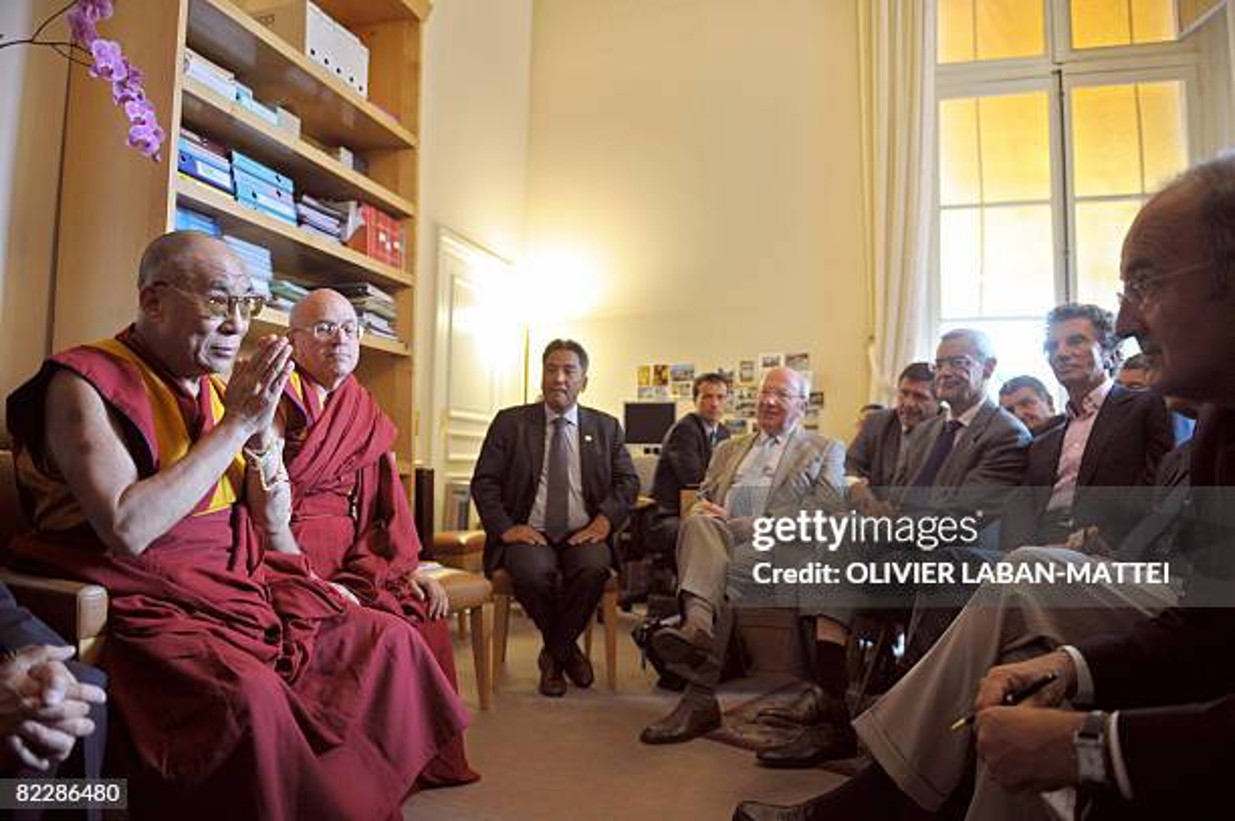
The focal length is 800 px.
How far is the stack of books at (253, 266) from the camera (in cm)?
281.8
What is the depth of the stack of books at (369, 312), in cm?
336.4
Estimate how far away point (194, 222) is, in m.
2.56
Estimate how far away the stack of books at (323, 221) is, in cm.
314.5
